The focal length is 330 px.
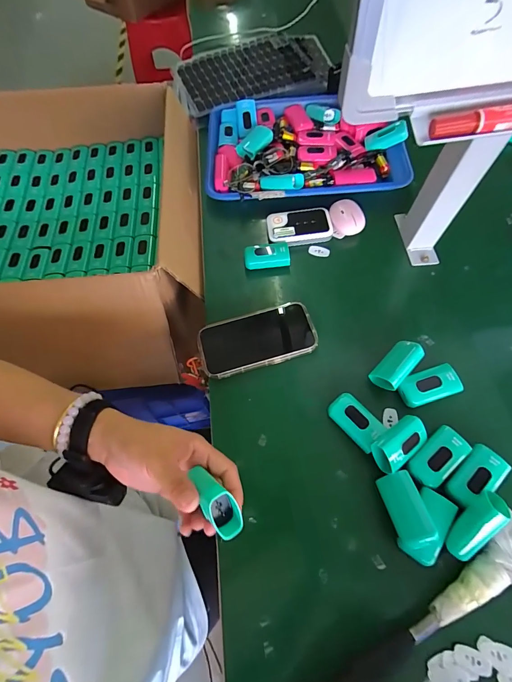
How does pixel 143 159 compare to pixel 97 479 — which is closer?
pixel 97 479

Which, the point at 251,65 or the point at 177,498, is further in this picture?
the point at 251,65

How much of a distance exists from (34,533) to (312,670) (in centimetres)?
27.0

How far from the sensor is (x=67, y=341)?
1.470 ft

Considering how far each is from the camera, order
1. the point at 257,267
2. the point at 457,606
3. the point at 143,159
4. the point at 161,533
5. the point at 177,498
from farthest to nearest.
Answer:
the point at 143,159 > the point at 257,267 > the point at 161,533 > the point at 457,606 > the point at 177,498

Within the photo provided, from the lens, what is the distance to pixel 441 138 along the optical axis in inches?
10.86

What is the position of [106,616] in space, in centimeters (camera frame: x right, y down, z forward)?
(-12.4, 22.8, 27.3)

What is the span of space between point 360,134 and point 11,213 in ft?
2.09

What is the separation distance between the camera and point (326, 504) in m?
0.36

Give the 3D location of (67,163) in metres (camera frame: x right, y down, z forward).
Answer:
(-0.372, -0.350, 0.652)

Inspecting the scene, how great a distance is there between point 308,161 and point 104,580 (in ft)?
2.06

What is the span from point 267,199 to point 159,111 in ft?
0.98

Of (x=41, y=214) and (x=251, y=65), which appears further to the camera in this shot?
(x=251, y=65)

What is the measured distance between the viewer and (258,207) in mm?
540

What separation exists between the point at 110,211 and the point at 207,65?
0.40 m

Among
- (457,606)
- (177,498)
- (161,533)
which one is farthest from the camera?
(161,533)

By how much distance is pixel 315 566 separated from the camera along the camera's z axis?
340 millimetres

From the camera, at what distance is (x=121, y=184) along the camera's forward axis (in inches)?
24.16

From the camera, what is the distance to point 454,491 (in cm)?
34.5

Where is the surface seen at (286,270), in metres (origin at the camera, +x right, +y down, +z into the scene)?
(0.047, -0.108, 0.506)

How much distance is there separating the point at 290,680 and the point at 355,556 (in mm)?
118

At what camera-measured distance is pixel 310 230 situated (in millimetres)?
502

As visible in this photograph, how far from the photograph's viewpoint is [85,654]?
237mm
